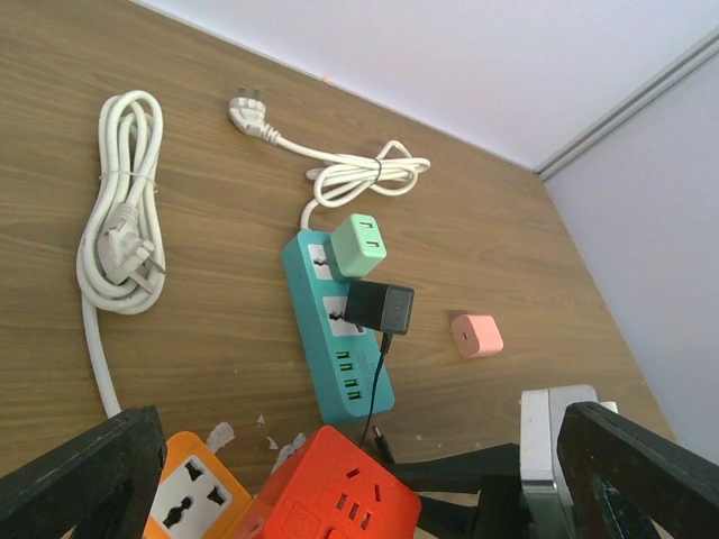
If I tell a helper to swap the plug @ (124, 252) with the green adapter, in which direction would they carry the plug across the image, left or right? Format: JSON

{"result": "right"}

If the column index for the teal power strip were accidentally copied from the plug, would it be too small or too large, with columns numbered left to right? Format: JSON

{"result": "too small"}

